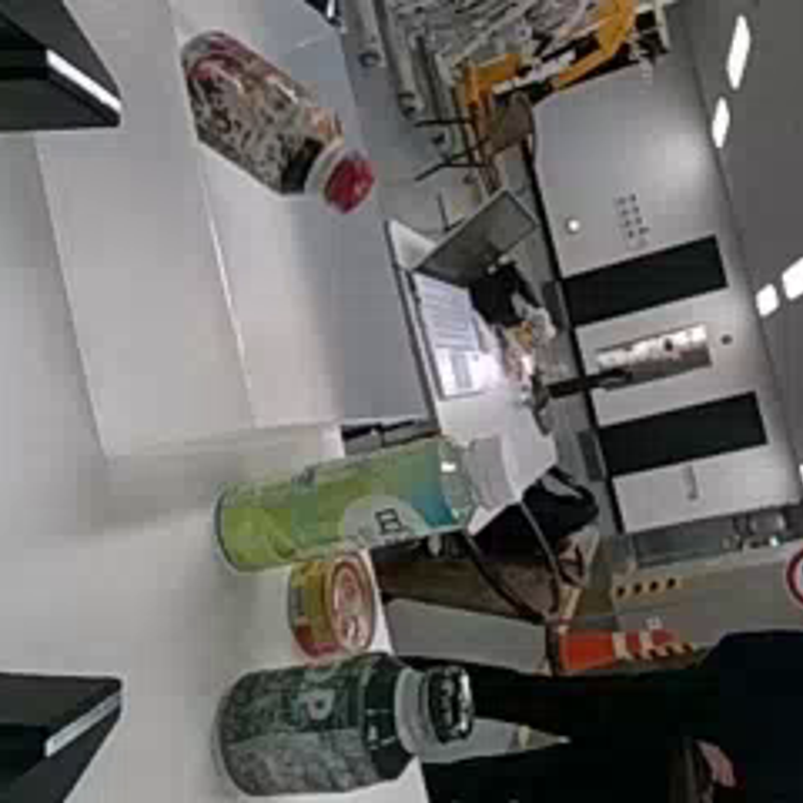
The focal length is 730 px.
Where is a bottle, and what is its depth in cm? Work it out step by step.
Pixel: (265, 125)
Edge pixels: (242, 170), (300, 88)
Span in the image = √((300 - 242)² + (170 - 88)²) = 100 px
Physical span ≈ 6.3 cm
Depth = focal length × physical span / span in the image = 730 × 6.3 / 100 = 46.0 cm
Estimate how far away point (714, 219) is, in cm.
622.3
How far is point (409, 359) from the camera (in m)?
0.601
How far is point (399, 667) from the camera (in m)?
0.393
